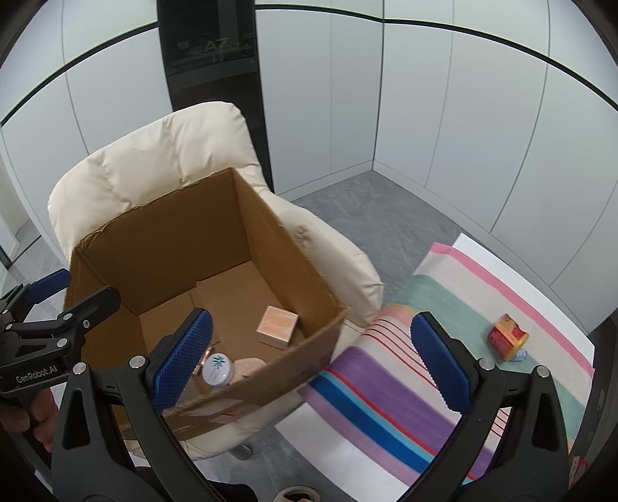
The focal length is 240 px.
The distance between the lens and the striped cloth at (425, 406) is 10 inches.
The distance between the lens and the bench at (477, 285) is 15 inches.
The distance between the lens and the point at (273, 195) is 19 inches.
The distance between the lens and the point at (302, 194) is 53 inches.
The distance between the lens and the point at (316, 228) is 15 inches.
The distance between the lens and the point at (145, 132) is 15 inches.
